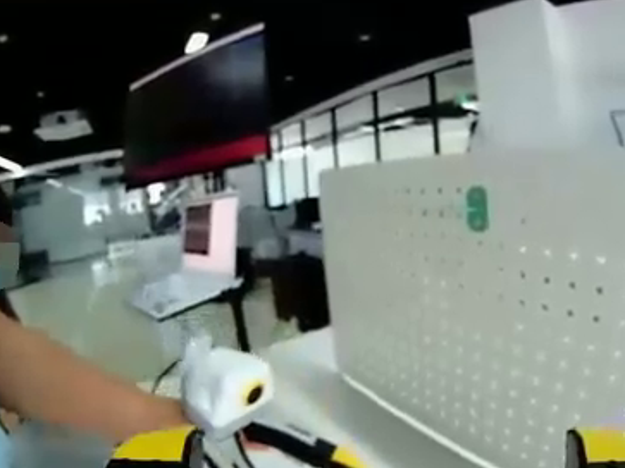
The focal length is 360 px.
Prompt: Compute the depth of the surface at (560, 40) in camera coordinates. Reply in plain English.
Response: Depth: 2.0 m.

Prompt: Tell me how much more distant the surface at (414, 119) is than the surface at (572, 26). Reply in plain English.
Response: Roughly 2.2 m farther from the camera.

Prompt: Depth reading at the surface at (567, 42)? Reply in plain English.
Response: The surface at (567, 42) sits about 2.0 m away.

Prompt: ok so the surface at (123, 353) and the surface at (450, 88), which one is further away from the camera in this shot
Reply in plain English.
Response: The surface at (450, 88) is the farther one.

Prompt: Does the surface at (424, 74) lie beyond 2 m of the camera?
Response: yes

